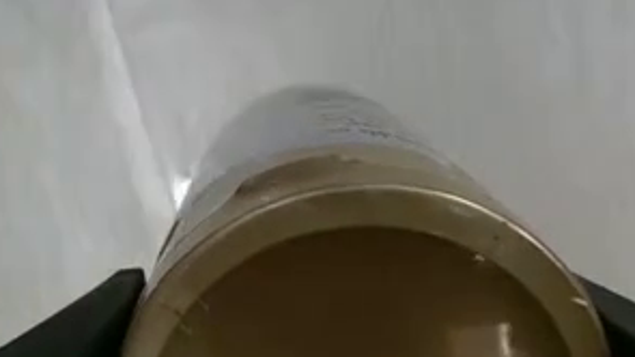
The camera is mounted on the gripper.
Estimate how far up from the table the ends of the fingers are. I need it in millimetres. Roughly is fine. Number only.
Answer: 209
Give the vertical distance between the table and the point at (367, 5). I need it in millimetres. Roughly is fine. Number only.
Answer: 0
